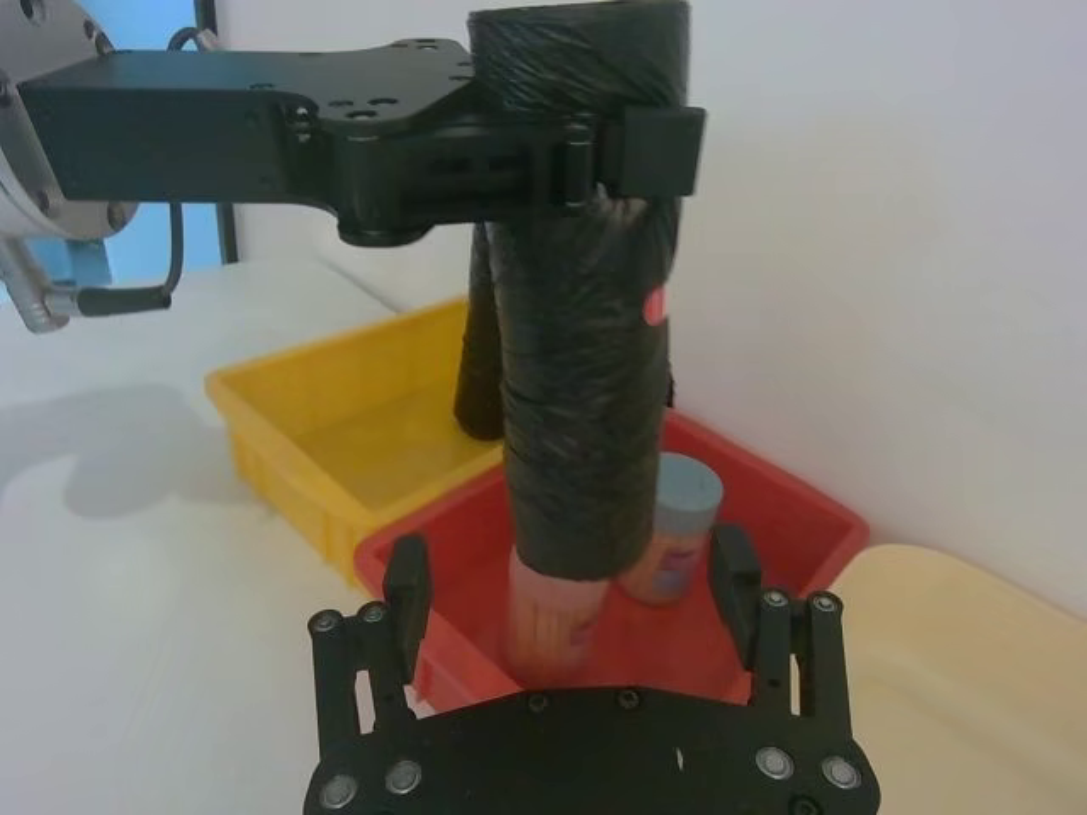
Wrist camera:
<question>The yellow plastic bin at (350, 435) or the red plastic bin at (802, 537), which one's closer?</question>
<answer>the red plastic bin</answer>
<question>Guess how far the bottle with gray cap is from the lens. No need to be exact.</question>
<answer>36 cm</answer>
